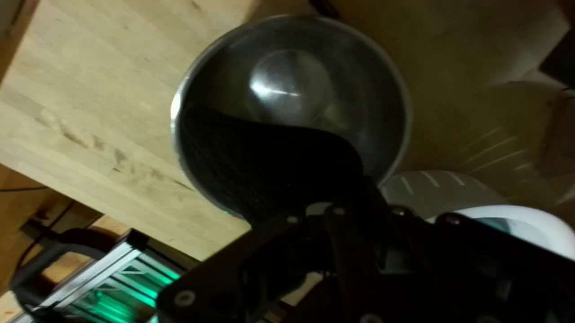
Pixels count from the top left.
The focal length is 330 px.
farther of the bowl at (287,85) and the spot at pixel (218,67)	bowl at (287,85)
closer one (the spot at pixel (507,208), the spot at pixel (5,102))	spot at pixel (507,208)
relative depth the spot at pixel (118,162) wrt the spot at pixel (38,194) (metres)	-1.166
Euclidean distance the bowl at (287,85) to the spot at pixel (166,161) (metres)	0.192
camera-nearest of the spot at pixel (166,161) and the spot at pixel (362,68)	spot at pixel (362,68)
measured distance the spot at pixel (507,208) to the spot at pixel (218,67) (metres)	0.306
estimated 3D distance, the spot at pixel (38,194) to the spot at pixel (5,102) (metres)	1.526
